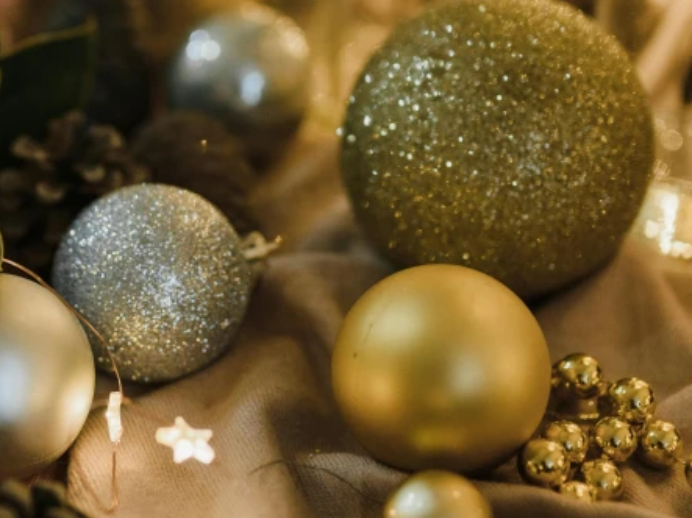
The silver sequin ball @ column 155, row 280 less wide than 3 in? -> Yes.
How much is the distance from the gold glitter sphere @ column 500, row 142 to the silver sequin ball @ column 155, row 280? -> About 4.4 in.
